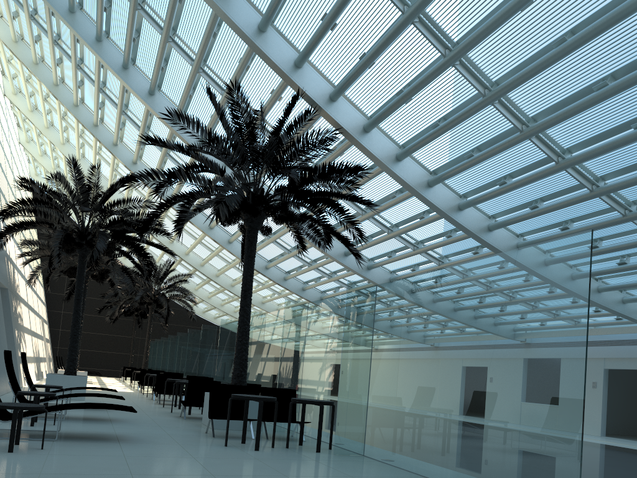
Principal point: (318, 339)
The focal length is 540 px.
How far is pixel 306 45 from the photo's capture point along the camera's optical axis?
10527 mm

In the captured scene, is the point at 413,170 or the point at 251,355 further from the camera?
the point at 251,355

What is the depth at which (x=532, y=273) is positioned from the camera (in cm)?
546

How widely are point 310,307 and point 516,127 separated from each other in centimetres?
500

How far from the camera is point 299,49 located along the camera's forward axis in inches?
443

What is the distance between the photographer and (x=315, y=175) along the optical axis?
10.5 metres

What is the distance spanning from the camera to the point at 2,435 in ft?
23.9

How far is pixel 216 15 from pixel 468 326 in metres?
9.12

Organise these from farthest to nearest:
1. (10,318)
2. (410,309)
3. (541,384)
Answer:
(10,318), (410,309), (541,384)

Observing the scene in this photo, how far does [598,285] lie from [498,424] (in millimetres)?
10545

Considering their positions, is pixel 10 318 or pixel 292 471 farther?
pixel 10 318

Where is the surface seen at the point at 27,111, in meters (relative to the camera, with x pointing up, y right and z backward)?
(10.76, -13.68, -25.52)

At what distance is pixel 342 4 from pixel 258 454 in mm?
7547

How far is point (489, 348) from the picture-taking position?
19.5 feet

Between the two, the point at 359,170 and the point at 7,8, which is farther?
the point at 7,8

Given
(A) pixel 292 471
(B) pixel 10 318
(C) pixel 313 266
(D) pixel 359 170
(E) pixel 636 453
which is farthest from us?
(C) pixel 313 266

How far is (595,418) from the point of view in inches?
720

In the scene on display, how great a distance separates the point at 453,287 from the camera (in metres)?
6.64

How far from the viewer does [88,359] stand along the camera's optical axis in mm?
37873

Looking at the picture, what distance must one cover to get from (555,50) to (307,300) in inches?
675

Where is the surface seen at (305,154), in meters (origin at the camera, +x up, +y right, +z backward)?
(3.46, -0.25, -10.09)

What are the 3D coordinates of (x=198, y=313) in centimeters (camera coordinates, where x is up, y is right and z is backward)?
(198, -897, -4044)

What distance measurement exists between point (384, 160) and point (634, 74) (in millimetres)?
5202
